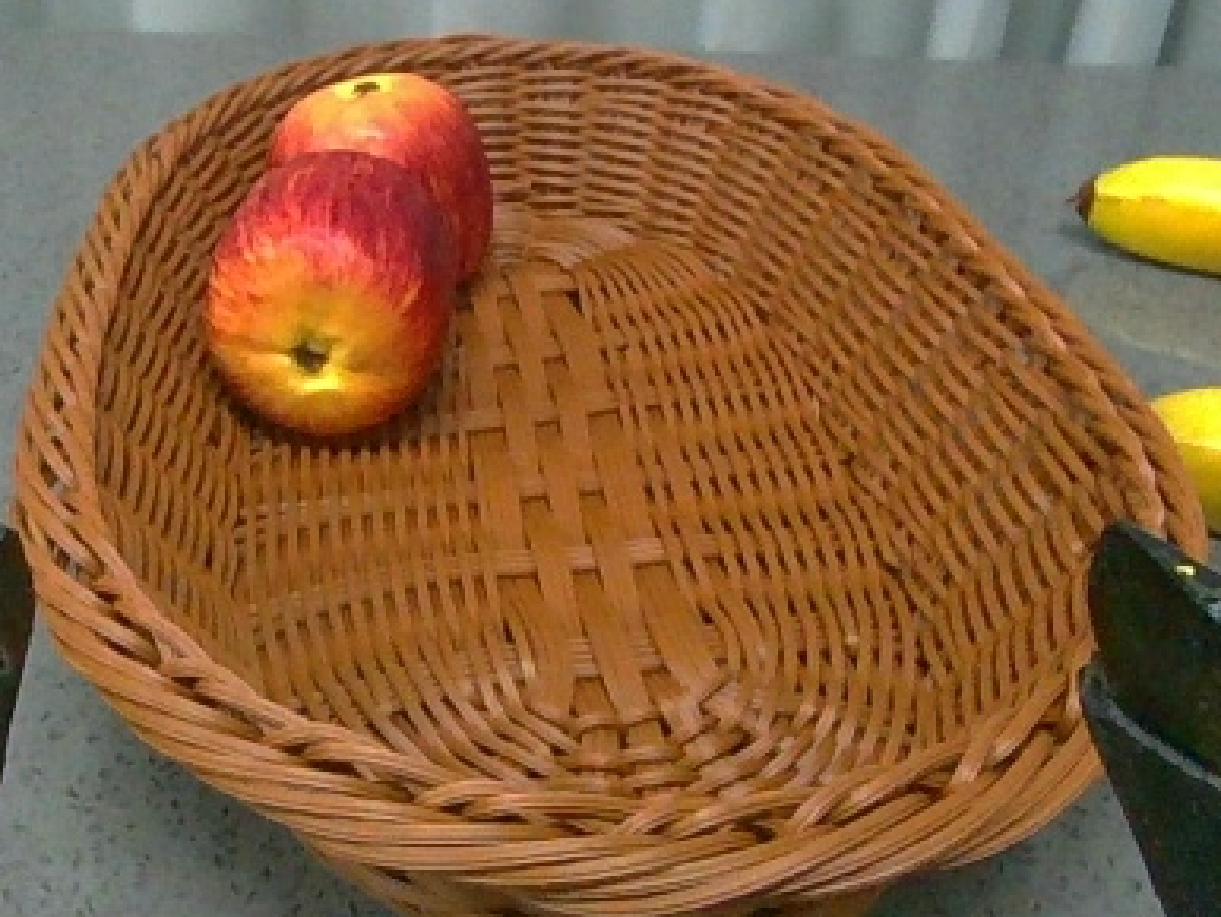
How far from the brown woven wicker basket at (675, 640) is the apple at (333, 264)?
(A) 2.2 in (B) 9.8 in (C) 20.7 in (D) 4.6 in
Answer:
(D)
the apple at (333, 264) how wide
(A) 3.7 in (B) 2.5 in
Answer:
(B)
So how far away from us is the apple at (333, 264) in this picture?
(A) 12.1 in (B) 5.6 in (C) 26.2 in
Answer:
(A)
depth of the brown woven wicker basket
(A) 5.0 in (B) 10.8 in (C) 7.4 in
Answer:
(B)
